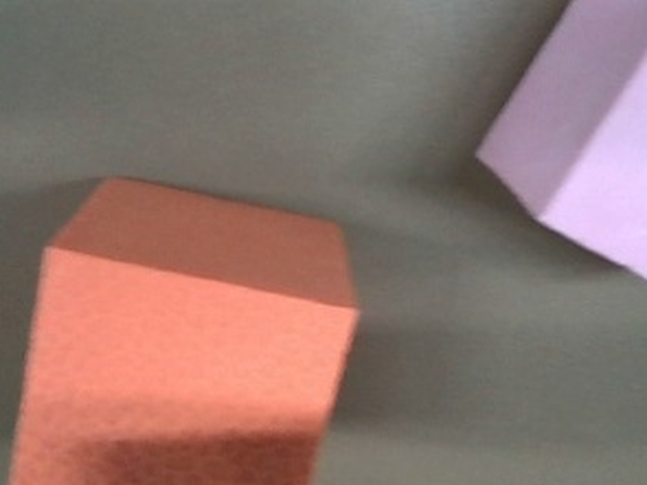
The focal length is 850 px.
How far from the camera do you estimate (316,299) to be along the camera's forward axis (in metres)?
0.159

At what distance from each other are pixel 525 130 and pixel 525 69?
0.097 feet

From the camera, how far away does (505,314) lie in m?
0.229

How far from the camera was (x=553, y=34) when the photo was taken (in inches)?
7.93

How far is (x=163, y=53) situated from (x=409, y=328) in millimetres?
96

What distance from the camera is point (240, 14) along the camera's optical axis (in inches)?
7.94

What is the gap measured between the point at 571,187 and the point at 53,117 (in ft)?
0.412

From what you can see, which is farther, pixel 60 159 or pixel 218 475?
pixel 60 159

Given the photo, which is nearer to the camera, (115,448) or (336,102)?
(115,448)

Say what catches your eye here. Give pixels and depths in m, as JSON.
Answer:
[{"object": "orange block", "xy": [187, 374], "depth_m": 0.159}]

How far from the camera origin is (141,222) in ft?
0.589

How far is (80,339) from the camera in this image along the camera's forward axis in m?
0.156

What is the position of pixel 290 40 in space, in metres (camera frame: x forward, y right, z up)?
(0.204, -0.008, 0.049)

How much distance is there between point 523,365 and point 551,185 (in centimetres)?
8.8

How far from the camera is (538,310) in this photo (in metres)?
0.229

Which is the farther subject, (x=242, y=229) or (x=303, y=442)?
(x=242, y=229)

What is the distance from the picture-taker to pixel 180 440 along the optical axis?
16.2cm

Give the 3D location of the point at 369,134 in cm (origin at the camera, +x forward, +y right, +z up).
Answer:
(21.2, 1.1, 2.7)
